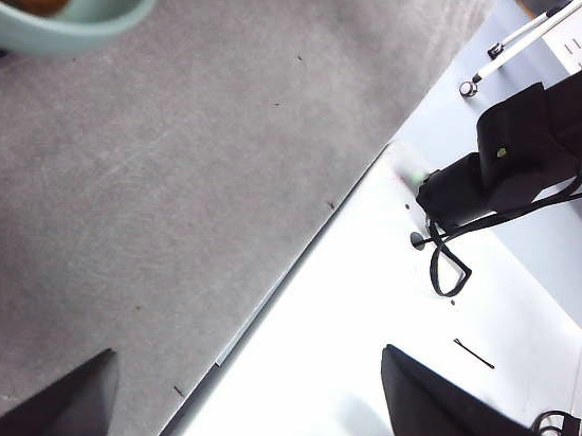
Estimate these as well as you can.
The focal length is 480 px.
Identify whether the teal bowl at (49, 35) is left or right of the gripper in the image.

left

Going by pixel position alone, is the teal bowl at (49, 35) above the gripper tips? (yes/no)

yes

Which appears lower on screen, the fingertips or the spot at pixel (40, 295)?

the fingertips

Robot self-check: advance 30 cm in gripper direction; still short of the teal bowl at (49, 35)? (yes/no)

no

